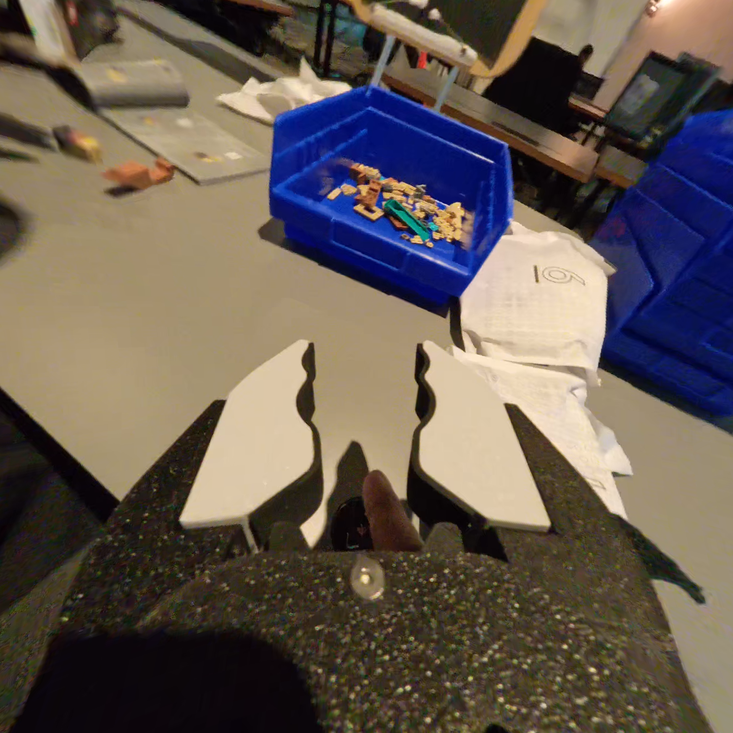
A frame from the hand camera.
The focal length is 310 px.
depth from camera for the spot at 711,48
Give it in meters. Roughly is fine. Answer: Approx. 4.28 m
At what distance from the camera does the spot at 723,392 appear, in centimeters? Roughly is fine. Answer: Approx. 35 cm
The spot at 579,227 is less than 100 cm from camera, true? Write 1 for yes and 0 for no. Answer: 0
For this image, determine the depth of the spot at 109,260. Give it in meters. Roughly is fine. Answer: Approx. 0.25 m
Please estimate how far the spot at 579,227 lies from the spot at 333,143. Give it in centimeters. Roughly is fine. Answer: Approx. 289 cm
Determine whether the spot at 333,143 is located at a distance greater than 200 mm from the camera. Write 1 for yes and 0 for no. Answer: 1
